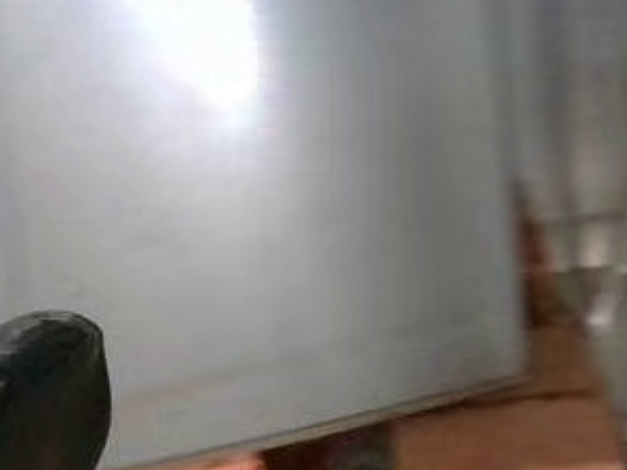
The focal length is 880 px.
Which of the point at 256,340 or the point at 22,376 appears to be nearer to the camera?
the point at 22,376

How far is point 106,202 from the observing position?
0.664 meters

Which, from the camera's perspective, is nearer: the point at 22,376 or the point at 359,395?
the point at 22,376

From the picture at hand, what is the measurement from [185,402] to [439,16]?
0.400 meters

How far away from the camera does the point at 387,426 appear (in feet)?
2.751

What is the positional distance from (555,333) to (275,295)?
0.310m

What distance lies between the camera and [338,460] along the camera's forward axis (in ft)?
3.339

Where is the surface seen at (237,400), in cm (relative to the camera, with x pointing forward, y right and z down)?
(79.0, -6.9, 15.0)

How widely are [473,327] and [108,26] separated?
40.4cm

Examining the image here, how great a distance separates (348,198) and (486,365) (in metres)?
0.234

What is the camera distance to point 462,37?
621mm

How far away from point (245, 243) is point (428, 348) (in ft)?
0.675

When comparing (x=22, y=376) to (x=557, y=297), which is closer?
(x=22, y=376)

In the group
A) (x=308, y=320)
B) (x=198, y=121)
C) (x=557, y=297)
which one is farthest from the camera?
(x=557, y=297)

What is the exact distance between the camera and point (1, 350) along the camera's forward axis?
0.081 m

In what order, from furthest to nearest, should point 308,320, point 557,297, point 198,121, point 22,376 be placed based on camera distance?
point 557,297 → point 308,320 → point 198,121 → point 22,376

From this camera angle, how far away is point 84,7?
0.583 metres

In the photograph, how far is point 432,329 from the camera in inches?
30.75

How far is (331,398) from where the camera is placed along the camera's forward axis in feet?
2.634

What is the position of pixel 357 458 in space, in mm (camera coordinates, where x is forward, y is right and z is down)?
(1014, 52, 263)

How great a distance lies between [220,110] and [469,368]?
34.5cm

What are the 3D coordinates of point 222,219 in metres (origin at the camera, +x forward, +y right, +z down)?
(0.684, -0.070, -0.011)

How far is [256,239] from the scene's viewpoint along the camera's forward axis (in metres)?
0.699
